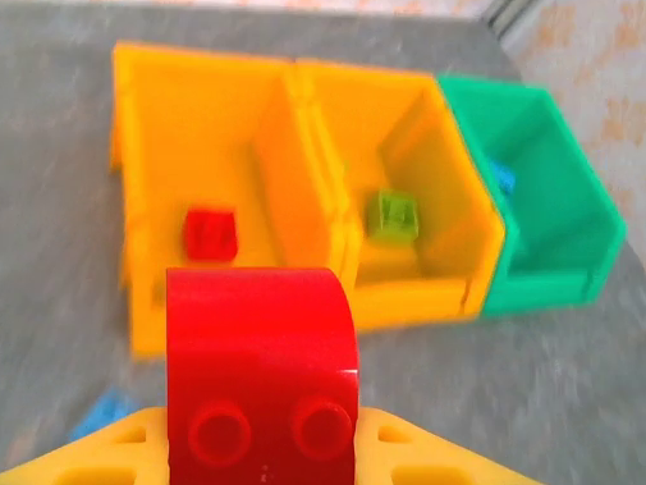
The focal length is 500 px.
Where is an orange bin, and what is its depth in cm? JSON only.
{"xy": [383, 124], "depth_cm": 41.1}
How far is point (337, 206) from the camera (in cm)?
29.6
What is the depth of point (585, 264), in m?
0.395
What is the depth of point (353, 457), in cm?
7.3
